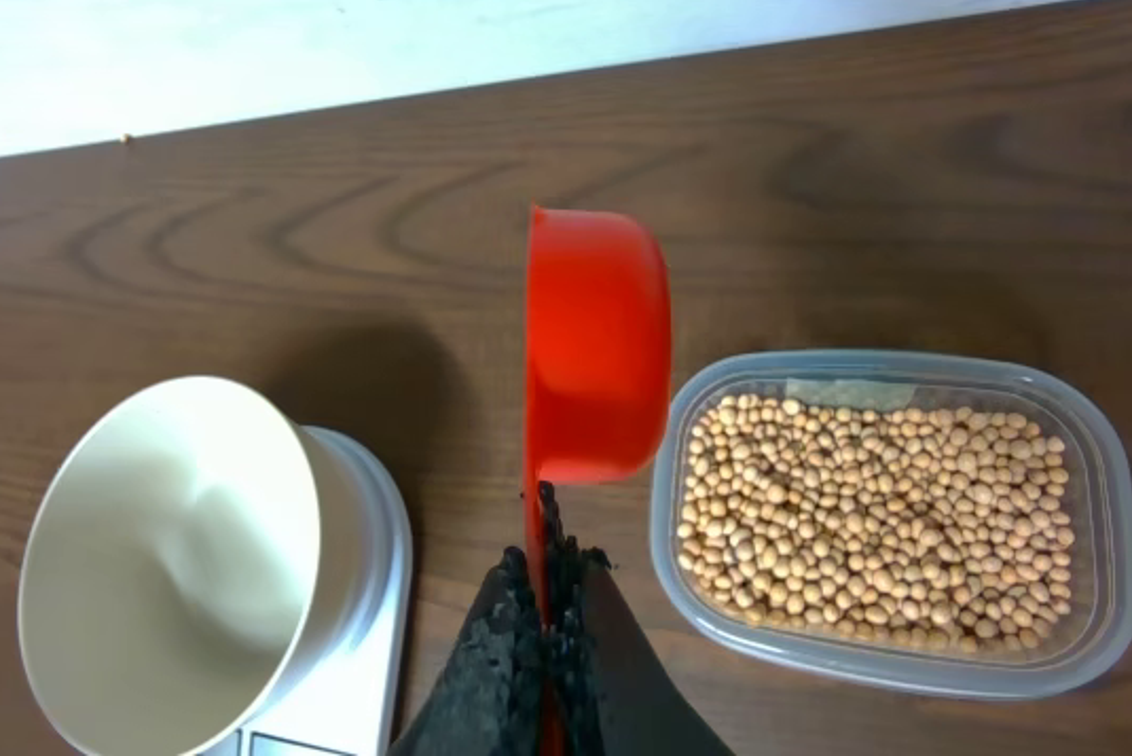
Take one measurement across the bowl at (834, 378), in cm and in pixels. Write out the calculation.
Actual size ≈ 12.2 cm
Edges: (883, 684), (913, 353)
Apparent size = √((913 - 883)² + (684 - 353)²) = 332 px
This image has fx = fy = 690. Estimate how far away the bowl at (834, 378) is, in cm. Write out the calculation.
Distance = focal length × actual size / apparent size = 690 × 12.2 / 332 = 25.4 cm
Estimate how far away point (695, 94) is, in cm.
40.9
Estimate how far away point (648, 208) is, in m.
0.40
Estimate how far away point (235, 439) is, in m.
0.37
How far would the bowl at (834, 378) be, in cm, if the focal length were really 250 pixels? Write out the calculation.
Distance = focal length × actual size / apparent size = 250 × 12.2 / 332 = 9.2 cm
